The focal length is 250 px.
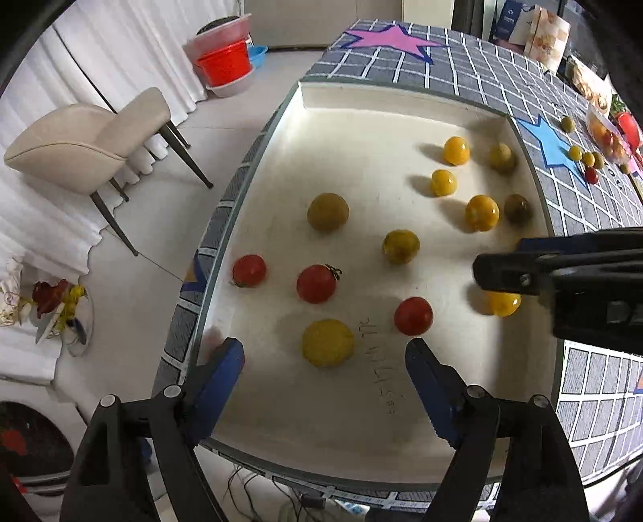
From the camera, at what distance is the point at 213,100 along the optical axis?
1190 mm

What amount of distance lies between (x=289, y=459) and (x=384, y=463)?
55mm

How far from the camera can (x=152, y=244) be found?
877 millimetres

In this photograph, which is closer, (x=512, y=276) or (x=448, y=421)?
(x=448, y=421)

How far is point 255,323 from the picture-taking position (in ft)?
0.481

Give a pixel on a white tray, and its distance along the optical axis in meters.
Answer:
(362, 117), 0.200 meters

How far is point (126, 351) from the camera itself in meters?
0.740

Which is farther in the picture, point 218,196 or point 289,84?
point 289,84

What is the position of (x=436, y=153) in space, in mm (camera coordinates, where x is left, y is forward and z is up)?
(-95, 176, 102)

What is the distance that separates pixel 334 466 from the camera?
0.354ft

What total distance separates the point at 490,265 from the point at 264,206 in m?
0.146

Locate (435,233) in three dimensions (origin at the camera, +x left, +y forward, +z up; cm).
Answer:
(-7.5, 15.3, 2.7)

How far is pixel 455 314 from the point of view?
0.135 meters

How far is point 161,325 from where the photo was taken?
760mm

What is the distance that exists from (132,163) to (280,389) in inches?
57.14

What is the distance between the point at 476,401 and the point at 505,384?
9.1cm

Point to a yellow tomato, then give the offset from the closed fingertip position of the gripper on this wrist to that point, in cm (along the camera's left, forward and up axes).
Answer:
(328,342), offset (-0.2, -1.0, 0.1)

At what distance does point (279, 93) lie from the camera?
1107mm

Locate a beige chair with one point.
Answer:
(89, 141)

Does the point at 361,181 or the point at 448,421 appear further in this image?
the point at 361,181
